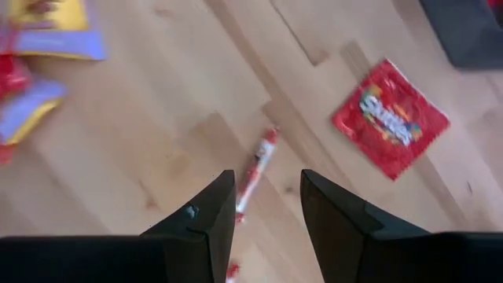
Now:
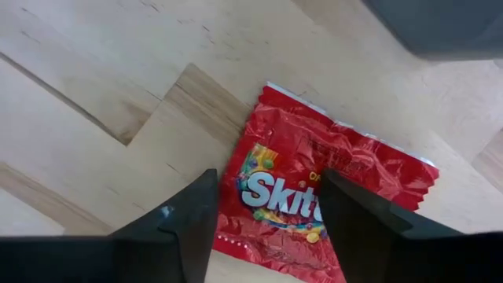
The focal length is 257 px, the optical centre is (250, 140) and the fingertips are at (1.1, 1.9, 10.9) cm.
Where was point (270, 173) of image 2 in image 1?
[376, 98]
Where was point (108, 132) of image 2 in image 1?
[306, 54]
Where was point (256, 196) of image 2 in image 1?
[367, 106]
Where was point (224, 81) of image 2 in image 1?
[367, 52]
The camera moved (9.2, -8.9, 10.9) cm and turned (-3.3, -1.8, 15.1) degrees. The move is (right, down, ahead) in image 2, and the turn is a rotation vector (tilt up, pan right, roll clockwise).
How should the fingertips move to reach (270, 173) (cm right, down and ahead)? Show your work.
In image 1: (376, 98)
Lens distortion: small
With the camera's turn undone = (376, 98) rotated by (3.3, 1.8, -15.1) degrees = (370, 48)
Shift in y = 48 - 173 = -125 px
Pixels from centre = 48 - 140 = -92 px
Depth = (focal length * move down - pixels from centre * move ahead) / shift = (257 * (-8.9) - (-92) * 10.9) / (-125) = (-2287.3 - (-1002.8)) / (-125) = -1284.5 / (-125) = 10.3 cm
Right of the camera = (x - centre x) * depth / focal length = (270 - 250) * 10.3 / 257 = 0.8 cm
Down from the camera = (y - centre y) * depth / focal length = (173 - 140) * 10.3 / 257 = 1.3 cm
Offset = (right, down, depth) - fingertips = (0.8, 1.3, 10.3) - (1.1, 1.9, 10.9) = (-0.3, -0.6, -0.6) cm
Between the fingers? yes
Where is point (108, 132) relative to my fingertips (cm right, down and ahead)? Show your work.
In image 1: (306, 54)
Lens distortion: small
With the camera's turn undone = (306, 54) rotated by (3.3, 1.8, -15.1) degrees = (289, 24)
Shift in x = 289 - 108 = 181 px
Pixels from centre = 289 - 250 = 39 px
Depth = (focal length * move right - pixels from centre * move ahead) / shift = (257 * 9.2 - 39 * 10.9) / 181 = (2364.4 - 425.1) / 181 = 1939.3 / 181 = 10.7 cm
Right of the camera = (x - centre x) * depth / focal length = (108 - 250) * 10.7 / 257 = -5.9 cm
Down from the camera = (y - centre y) * depth / focal length = (132 - 140) * 10.7 / 257 = -0.3 cm
Offset = (right, down, depth) - fingertips = (-5.9, -0.3, 10.7) - (1.1, 1.9, 10.9) = (-7.0, -2.2, -0.2) cm
Between the fingers? no
